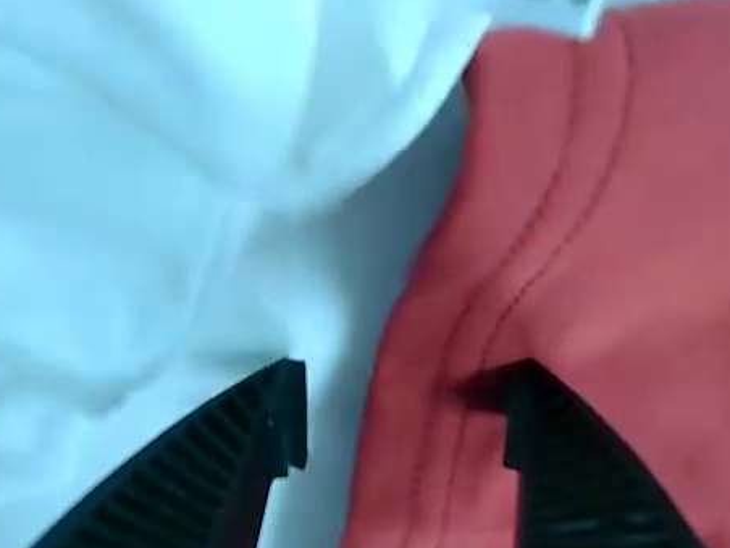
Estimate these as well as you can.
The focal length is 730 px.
Operator: Could you work out the distance between point (564, 274) and point (648, 88), in centimetres?
Robot: Around 3.0 cm
Operator: At what distance from the camera does point (294, 298) appear, in centimetres?
Robot: Around 11.9 cm
Operator: From this vantage point, how far off is point (39, 485), in centimetres?
Robot: Around 12.9 cm
Operator: Need to know the nearer one: point (123, 170) or point (564, 274).
Robot: Point (123, 170)
Operator: how far point (664, 2) from point (123, 170)
I need it in centimetres.
Robot: Around 7.8 cm
Operator: Estimate how far from the lens point (664, 2) is. I need it in centimetres.
Robot: Around 10.4 cm
